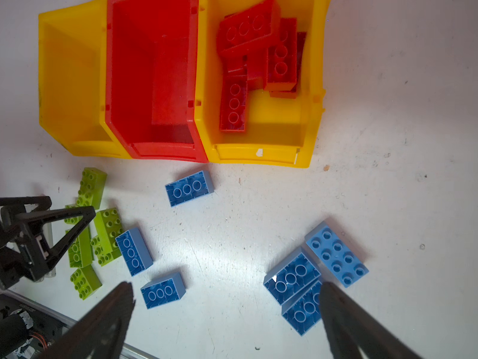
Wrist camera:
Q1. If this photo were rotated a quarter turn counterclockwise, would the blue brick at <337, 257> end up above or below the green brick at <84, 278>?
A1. above

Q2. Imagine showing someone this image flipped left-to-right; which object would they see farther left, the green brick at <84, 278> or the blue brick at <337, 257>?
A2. the blue brick

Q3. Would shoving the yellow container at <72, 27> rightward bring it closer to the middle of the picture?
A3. yes

